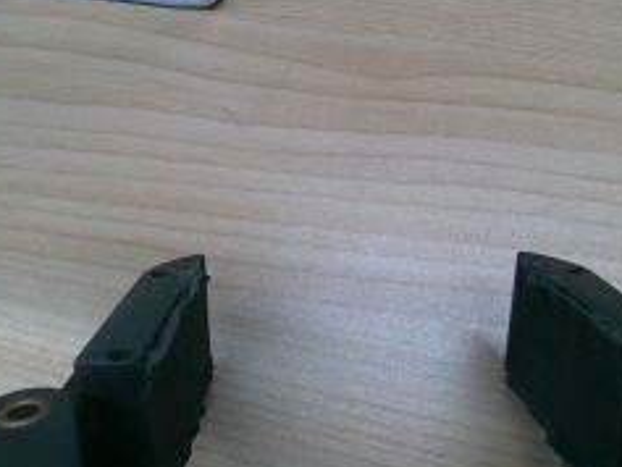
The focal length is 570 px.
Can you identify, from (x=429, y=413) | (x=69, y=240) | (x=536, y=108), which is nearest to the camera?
(x=429, y=413)

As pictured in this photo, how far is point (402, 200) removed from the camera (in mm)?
145

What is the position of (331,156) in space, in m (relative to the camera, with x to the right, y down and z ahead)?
(0.006, -0.020, 0.153)

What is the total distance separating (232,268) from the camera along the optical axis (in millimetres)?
136

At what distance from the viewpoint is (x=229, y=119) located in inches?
6.28

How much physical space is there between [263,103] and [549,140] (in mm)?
79

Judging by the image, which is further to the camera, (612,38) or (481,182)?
(612,38)

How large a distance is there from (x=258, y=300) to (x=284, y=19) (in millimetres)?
96

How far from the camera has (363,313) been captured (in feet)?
0.425

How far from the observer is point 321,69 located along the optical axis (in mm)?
169

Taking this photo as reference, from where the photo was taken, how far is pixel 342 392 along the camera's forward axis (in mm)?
120

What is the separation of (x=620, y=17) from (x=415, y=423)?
146 mm

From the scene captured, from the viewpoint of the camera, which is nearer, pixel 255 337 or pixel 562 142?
pixel 255 337

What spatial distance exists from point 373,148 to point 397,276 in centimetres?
3.8

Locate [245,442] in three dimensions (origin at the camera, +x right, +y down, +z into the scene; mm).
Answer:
(-13, 42, 114)

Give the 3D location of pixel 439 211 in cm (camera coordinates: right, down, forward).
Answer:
(3.2, -0.5, 14.3)

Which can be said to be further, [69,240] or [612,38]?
[612,38]

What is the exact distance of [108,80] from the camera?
0.553 feet

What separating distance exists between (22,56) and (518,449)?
173mm

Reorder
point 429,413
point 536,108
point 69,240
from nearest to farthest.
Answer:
point 429,413 < point 69,240 < point 536,108

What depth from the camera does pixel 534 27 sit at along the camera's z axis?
17.8cm

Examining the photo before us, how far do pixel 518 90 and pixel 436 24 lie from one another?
3.5 cm

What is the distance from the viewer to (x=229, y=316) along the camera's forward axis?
5.09 inches
